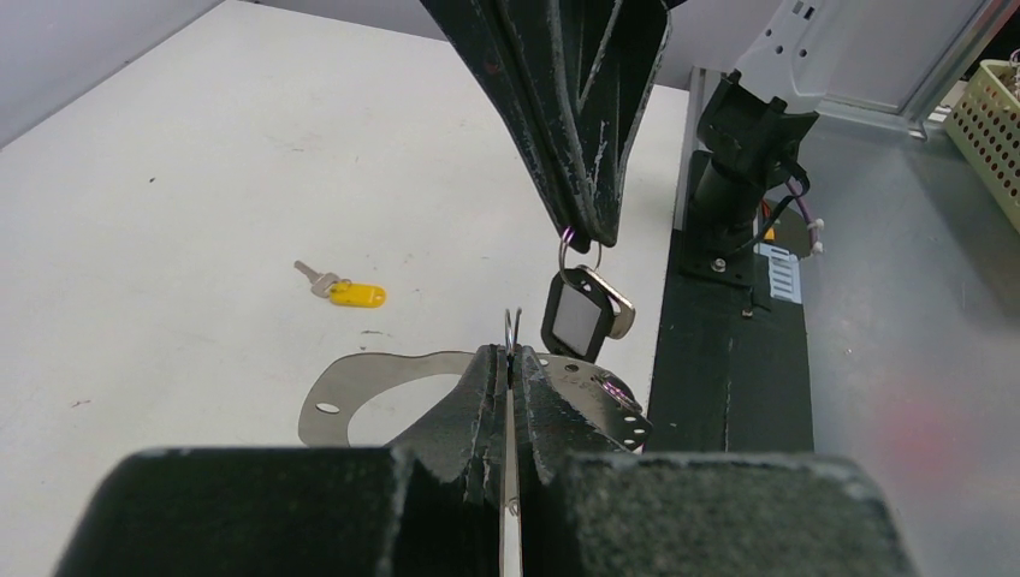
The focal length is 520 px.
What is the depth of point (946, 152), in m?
0.666
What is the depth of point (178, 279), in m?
0.453
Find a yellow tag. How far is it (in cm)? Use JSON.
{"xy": [349, 295], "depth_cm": 45.1}
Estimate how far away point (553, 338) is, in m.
0.158
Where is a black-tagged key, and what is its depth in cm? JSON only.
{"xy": [579, 319], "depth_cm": 14.8}
